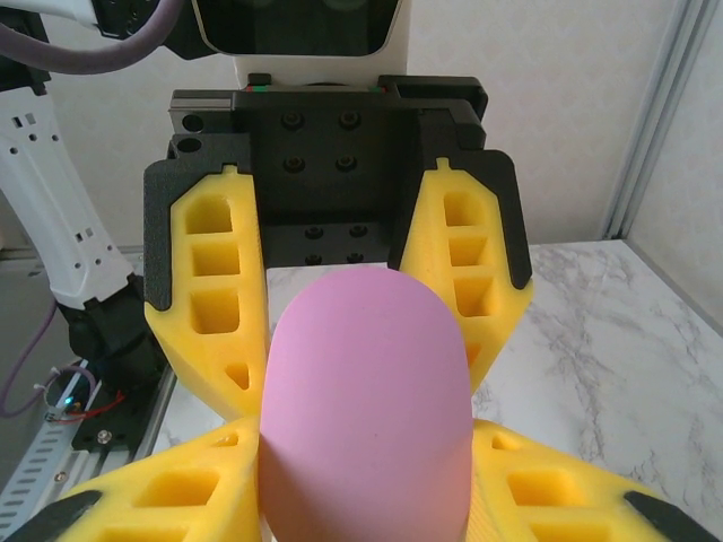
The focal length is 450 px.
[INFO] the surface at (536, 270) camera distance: 71.2 centimetres.
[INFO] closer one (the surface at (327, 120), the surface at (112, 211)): The surface at (327, 120).
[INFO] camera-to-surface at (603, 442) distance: 46.2 centimetres.
